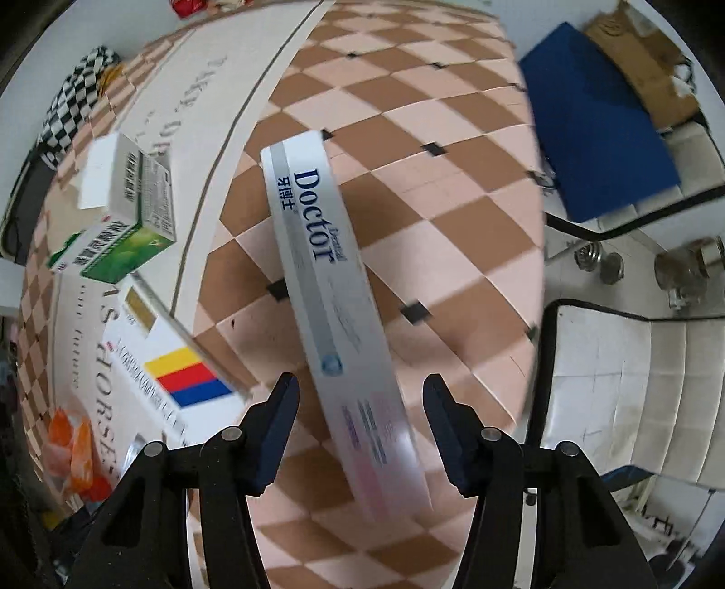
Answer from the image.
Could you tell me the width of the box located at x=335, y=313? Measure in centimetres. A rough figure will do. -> 3 centimetres
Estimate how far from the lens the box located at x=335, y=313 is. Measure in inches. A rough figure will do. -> Somewhere near 4 inches.
